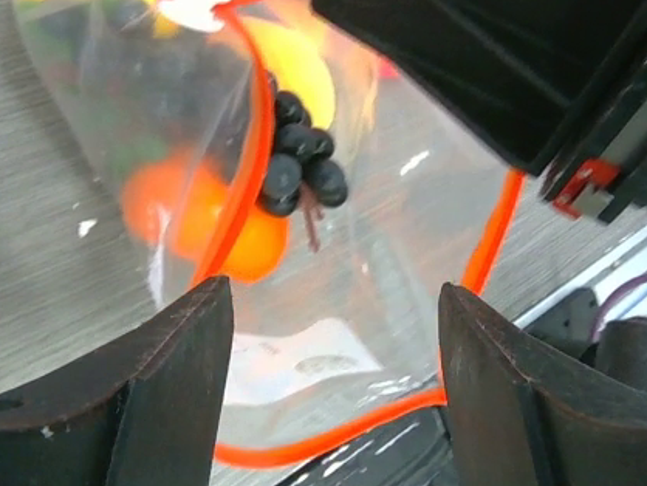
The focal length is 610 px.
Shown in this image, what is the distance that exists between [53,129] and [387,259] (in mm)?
230

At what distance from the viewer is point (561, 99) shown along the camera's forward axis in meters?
0.14

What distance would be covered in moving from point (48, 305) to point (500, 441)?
0.29 metres

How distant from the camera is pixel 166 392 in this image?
0.10 meters

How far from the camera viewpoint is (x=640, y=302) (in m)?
0.58

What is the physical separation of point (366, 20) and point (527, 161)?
2.27 inches

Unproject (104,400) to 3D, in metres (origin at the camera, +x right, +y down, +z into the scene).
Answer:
(-0.027, 0.019, 0.076)

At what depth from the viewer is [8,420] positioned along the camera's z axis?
6.4cm

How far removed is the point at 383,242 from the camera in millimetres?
432

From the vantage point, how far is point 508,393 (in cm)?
8.8

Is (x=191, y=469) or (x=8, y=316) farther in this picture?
(x=8, y=316)

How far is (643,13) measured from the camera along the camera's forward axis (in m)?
0.12

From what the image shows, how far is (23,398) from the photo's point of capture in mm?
77

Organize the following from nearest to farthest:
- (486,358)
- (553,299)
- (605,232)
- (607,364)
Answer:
(486,358), (607,364), (553,299), (605,232)

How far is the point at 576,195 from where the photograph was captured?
5.60 inches

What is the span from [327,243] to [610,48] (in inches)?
11.41

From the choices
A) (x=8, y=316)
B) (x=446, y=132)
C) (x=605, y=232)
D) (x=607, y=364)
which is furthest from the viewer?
(x=605, y=232)

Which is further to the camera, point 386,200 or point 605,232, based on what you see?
point 605,232

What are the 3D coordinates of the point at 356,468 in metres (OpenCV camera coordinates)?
(0.023, 0.152, 0.414)

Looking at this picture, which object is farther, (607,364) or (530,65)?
(607,364)

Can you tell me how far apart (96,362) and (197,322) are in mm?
24

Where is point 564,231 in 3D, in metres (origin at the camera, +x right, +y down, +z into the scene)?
(0.215, -0.010, 0.535)

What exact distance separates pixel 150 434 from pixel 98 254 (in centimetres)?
27.0
